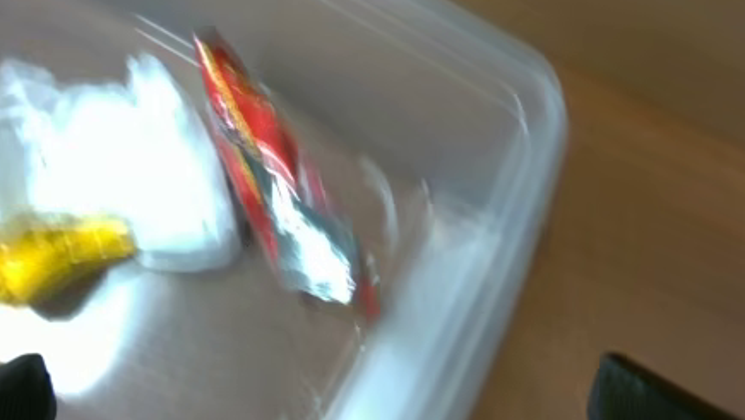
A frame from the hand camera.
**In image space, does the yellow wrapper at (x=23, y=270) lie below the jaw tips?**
no

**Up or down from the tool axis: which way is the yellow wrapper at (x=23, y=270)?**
down

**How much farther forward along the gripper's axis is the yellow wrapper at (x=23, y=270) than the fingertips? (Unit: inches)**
approx. 4.2 in

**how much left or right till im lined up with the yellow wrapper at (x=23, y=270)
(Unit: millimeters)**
117 mm to the left

